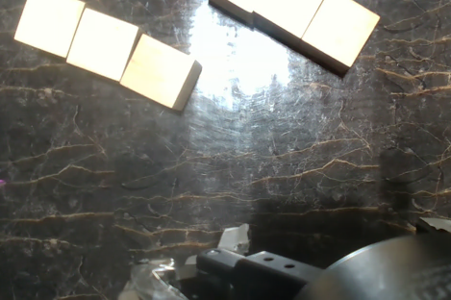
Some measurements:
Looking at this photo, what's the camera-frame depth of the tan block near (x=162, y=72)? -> 0.377 m
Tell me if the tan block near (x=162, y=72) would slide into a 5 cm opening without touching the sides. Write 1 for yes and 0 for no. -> 0
